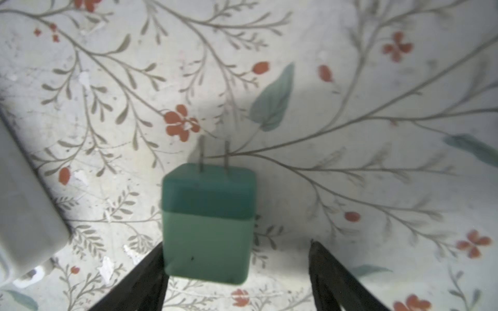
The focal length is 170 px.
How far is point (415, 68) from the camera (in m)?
0.08
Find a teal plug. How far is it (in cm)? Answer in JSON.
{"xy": [210, 198], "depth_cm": 7.3}
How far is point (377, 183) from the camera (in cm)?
9.0
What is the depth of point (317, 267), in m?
0.09
